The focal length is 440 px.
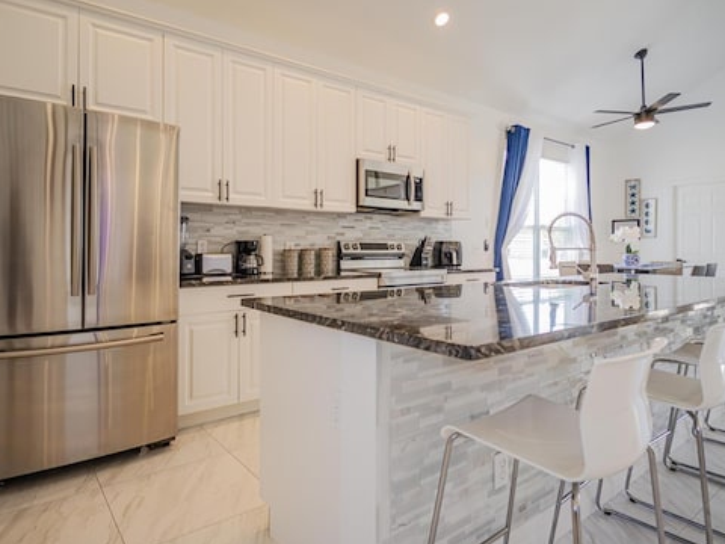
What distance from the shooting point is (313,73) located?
3.45 m

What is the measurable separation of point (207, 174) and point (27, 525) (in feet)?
6.74

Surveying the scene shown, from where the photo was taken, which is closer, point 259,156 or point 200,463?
point 200,463

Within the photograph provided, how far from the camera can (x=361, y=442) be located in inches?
47.9

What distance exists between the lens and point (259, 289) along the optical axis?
296 centimetres

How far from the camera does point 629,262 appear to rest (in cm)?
493

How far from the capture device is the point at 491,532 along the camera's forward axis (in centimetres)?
149

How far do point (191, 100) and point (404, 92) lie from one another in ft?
6.17

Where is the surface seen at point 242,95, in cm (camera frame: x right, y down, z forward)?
(-84, -124, 314)

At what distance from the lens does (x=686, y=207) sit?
18.6ft

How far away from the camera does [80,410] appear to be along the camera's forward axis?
7.31 feet

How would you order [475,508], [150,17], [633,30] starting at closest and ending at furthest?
[475,508] → [150,17] → [633,30]

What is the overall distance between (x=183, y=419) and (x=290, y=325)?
5.62ft

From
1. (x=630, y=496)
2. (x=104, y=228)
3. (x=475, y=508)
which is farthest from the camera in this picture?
(x=104, y=228)

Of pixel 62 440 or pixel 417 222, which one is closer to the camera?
pixel 62 440

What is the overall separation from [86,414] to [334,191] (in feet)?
7.33

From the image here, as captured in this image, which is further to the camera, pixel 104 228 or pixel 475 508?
pixel 104 228

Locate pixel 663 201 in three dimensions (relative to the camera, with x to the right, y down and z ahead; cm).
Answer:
(423, -98, 593)

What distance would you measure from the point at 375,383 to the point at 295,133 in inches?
104

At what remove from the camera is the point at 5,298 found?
2071 mm

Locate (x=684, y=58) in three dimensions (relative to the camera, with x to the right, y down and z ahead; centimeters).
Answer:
(379, -251, 493)

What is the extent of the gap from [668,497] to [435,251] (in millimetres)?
2984

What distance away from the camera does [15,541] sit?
1744mm
